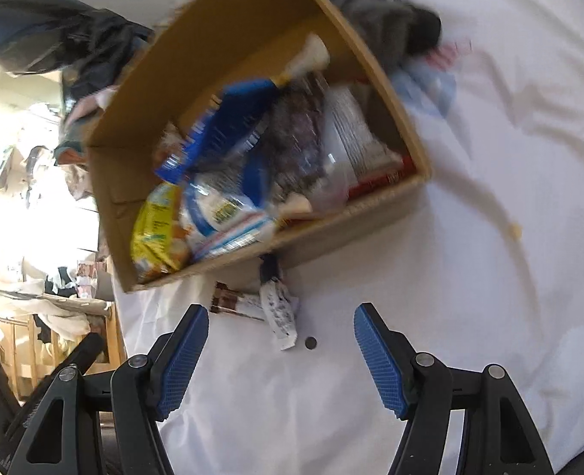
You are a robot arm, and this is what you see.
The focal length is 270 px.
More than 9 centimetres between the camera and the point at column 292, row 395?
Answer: Yes.
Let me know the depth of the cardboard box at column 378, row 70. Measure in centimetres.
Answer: Roughly 9.9 centimetres.
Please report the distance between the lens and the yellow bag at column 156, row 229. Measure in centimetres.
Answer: Roughly 21.3 centimetres.
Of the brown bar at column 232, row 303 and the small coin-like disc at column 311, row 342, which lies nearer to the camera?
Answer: The small coin-like disc.
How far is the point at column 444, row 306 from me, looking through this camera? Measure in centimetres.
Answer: Roughly 14.5 centimetres.
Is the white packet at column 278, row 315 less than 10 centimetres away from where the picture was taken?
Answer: No.
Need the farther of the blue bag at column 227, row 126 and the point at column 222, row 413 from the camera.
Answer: The point at column 222, row 413.
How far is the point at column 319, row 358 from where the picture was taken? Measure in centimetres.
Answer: Roughly 18.8 centimetres.
